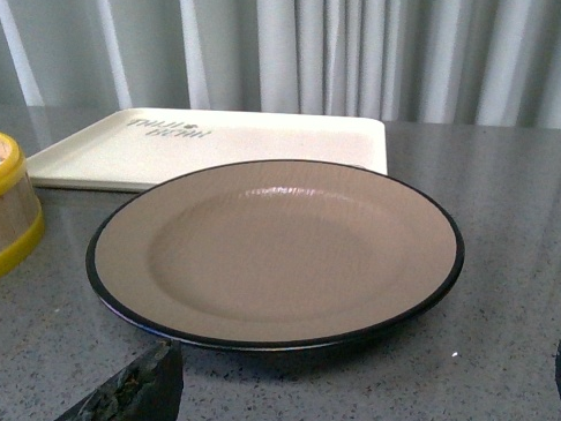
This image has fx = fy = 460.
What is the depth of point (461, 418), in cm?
22.3
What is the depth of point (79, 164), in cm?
51.5
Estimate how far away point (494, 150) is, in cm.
59.6
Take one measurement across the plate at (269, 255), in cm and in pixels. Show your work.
Real size ≈ 21.3 cm
Opposite edges: (87, 255), (463, 255)
Size in the image = 463 - 87 = 376 px
